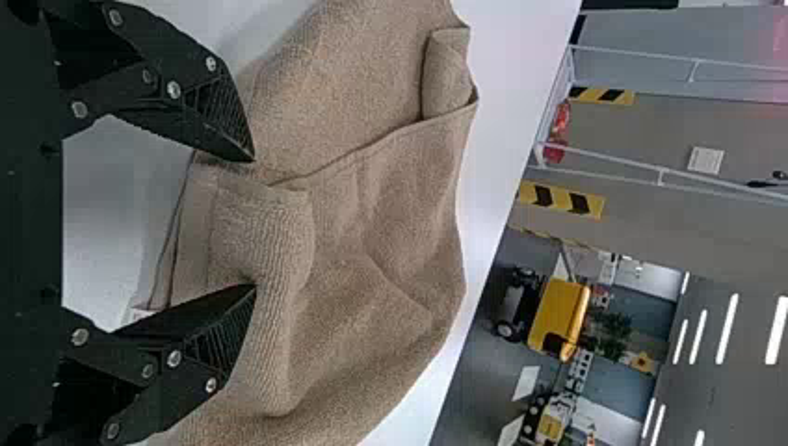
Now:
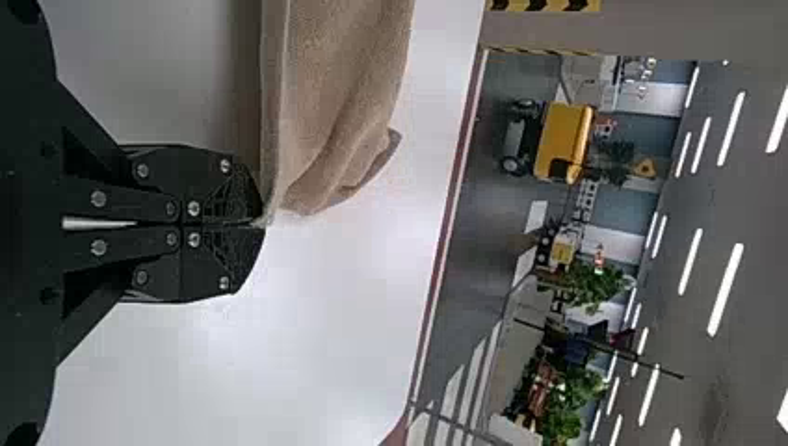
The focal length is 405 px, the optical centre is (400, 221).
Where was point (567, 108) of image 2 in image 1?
[566, 285]
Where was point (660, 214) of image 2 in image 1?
[658, 402]
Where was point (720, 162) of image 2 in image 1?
[718, 360]
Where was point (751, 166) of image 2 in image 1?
[752, 374]
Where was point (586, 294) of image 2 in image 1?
out of view
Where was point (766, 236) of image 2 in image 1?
out of view
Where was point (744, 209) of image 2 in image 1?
[748, 421]
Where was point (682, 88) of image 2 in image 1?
[678, 275]
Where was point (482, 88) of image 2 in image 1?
hidden
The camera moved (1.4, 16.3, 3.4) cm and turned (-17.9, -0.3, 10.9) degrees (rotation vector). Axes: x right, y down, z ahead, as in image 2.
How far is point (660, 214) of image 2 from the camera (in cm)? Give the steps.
Match in image 1: (658, 402)
Lens distortion: small
Without the rotation = (658, 402) rotated by (17.9, 0.3, -10.9) degrees = (660, 218)
Shift in y = 218 - 214 = 4 px, too small to triangulate
Estimated depth: about 1217.9 cm
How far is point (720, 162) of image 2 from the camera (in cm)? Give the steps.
Match in image 1: (718, 360)
Lens distortion: small
Without the rotation = (718, 360) rotated by (17.9, 0.3, -10.9) degrees = (719, 169)
Shift in y = 169 - 162 = 7 px, too small to triangulate
Estimated depth: about 735.9 cm
